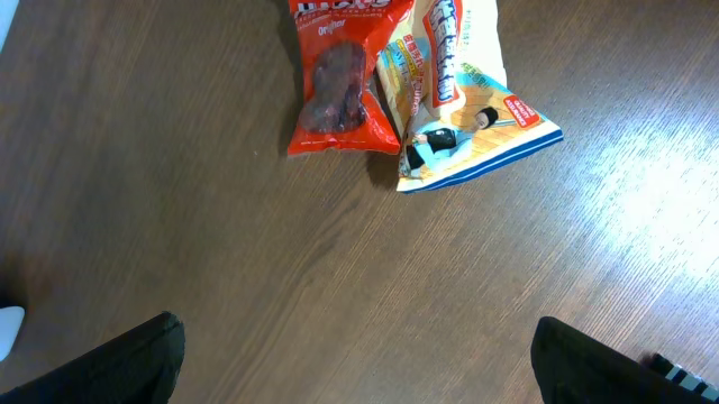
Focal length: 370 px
Q: quick one: does the packet at pixel [470, 128] move right or left to get to the red snack bag at pixel [345, 28]? Format: JSON
A: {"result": "left"}
Q: In which vertical direction, as seen in the image, should the gripper move to get farther from the red snack bag at pixel [345, 28]? Format: JSON
A: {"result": "down"}
Q: i'm wondering: would 200 millimeters forward take the fingertips past the red snack bag at pixel [345, 28]? Format: JSON
A: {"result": false}
